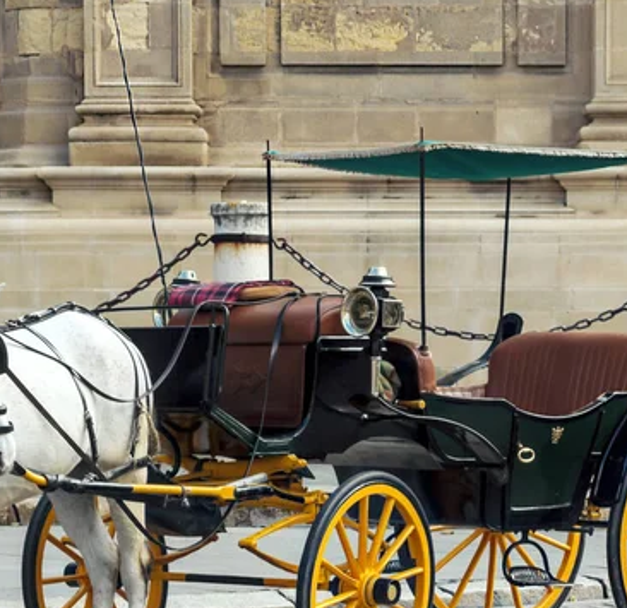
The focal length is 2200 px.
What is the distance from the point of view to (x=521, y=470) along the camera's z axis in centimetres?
879

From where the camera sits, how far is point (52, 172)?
16.7m

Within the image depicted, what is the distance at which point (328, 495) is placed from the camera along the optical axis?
28.1 ft

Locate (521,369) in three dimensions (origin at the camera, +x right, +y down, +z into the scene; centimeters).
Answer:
(93, 29, 980)

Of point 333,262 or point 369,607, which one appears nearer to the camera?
point 369,607

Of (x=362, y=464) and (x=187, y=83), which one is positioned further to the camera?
(x=187, y=83)

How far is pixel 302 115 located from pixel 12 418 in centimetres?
979

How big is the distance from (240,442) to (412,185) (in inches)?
350

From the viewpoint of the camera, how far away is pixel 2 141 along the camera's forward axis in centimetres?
1723

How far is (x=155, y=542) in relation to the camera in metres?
8.28

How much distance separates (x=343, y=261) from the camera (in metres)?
16.9

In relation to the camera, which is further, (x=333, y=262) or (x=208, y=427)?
(x=333, y=262)

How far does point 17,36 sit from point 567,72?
4.29 m

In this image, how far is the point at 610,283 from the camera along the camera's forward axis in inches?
666

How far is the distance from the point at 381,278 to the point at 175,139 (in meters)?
8.80

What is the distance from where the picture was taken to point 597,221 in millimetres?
16995

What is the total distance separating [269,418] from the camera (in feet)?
27.6

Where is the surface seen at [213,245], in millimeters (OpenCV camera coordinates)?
(-727, -422, 15951)

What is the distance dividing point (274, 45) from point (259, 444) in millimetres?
9191

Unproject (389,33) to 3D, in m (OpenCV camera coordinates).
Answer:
(0.59, -2.09, 17.11)

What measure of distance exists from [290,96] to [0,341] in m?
10.1
